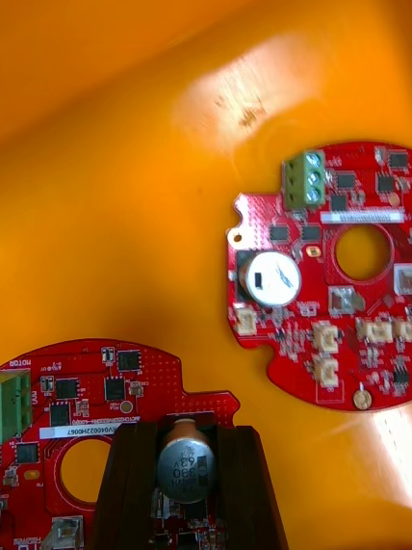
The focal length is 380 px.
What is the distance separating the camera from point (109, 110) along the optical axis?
0.394ft

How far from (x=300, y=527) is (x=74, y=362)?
0.12 m

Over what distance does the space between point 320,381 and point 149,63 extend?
0.12 meters

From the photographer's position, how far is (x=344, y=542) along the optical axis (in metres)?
0.17

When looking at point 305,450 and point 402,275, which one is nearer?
point 402,275

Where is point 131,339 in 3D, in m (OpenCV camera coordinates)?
(-0.027, 0.023, 0.138)

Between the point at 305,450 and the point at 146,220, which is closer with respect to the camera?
the point at 146,220

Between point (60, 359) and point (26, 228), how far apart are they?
4.6cm

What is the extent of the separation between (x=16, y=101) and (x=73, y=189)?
3.1 centimetres

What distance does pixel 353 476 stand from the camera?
0.518 feet

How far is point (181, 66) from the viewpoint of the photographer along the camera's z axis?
0.12 m

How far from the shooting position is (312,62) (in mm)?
121

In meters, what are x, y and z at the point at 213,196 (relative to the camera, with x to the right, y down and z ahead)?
(0.002, -0.027, 0.128)

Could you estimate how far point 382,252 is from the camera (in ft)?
0.44

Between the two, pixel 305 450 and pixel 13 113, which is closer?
pixel 13 113

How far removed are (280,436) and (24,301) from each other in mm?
110

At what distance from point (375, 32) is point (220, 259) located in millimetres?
89

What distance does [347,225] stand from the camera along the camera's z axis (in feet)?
0.42

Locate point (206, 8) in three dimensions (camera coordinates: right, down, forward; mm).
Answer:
(0, -80, 110)

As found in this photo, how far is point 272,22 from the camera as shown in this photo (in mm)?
117

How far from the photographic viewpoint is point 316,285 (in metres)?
0.13
